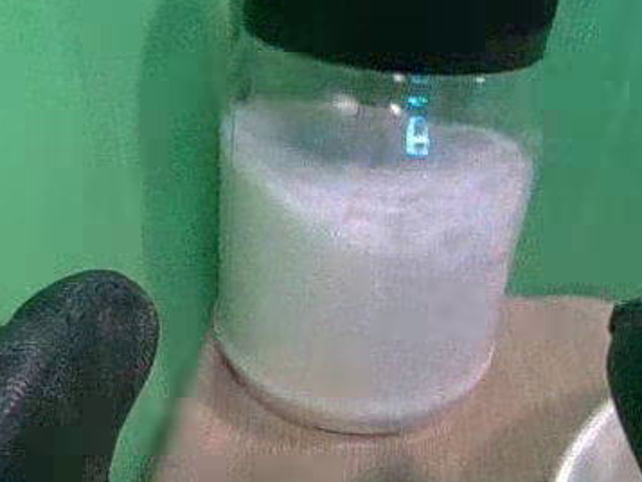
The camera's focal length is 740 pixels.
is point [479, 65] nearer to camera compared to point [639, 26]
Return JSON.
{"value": true}
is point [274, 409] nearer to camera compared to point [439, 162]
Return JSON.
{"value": false}
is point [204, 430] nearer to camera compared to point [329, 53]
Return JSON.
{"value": false}
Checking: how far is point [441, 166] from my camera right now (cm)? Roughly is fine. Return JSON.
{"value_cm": 22}
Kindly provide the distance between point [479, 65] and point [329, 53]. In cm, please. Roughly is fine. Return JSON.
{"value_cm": 4}
